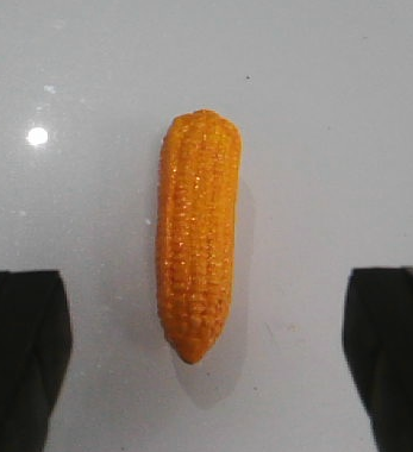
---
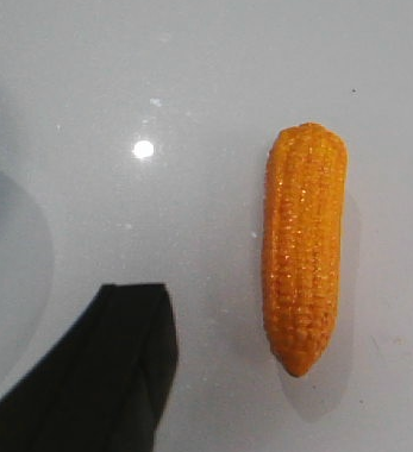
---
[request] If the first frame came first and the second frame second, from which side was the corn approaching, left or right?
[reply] Left
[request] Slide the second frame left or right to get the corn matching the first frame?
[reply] Left
